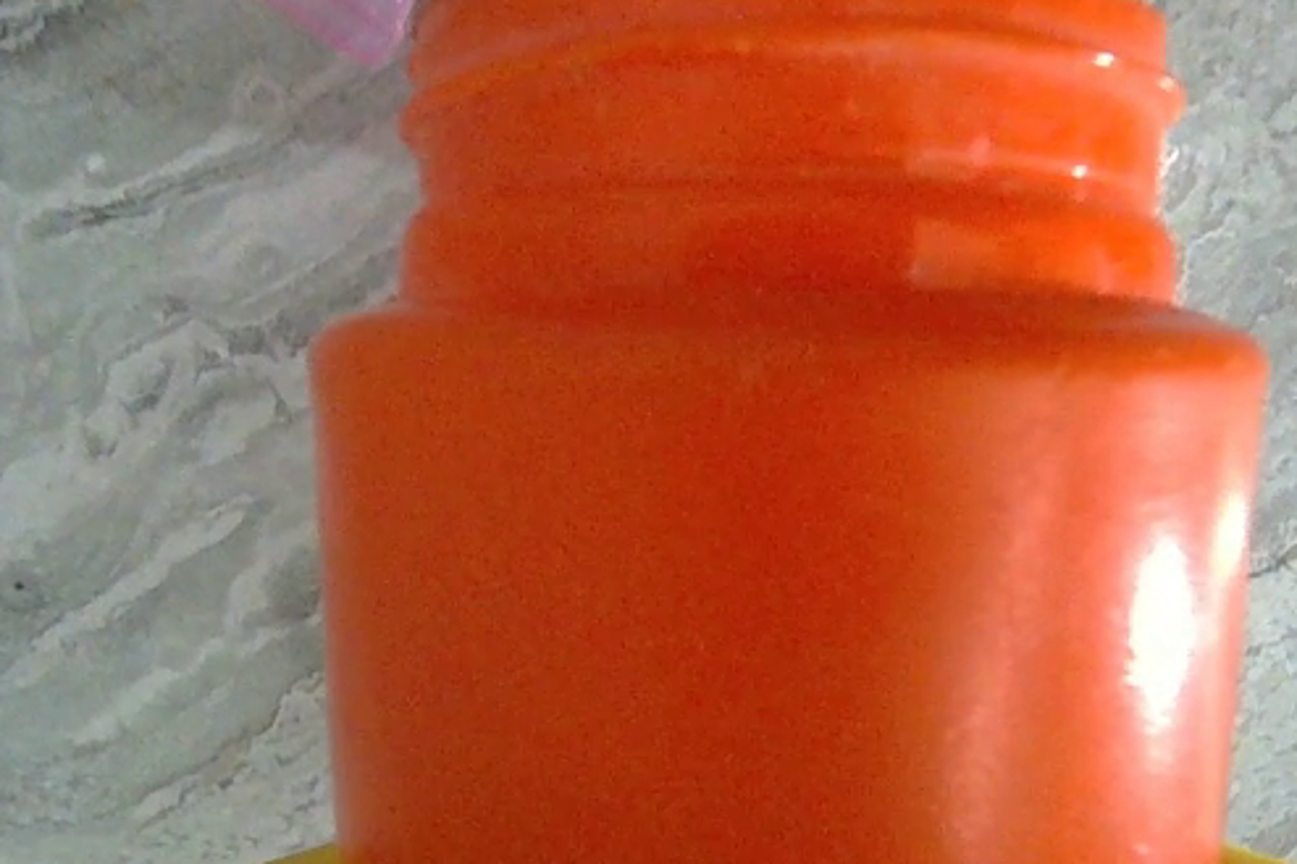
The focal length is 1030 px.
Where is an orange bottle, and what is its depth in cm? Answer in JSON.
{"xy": [788, 447], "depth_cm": 4.9}
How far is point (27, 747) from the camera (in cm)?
11.4
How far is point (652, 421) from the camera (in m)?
0.049
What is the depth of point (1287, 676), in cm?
15.9
